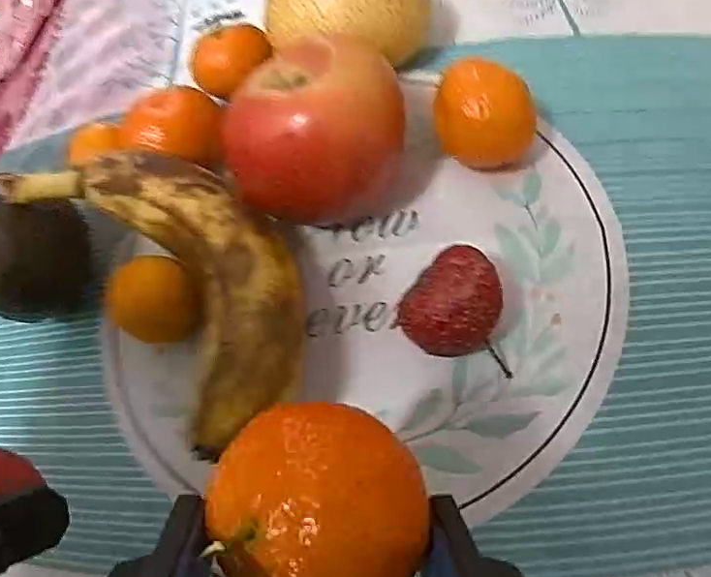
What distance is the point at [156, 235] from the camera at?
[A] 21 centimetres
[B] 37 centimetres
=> A
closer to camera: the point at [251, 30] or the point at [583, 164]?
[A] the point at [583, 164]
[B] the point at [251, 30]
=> A
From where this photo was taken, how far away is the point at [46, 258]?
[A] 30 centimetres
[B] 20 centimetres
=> B
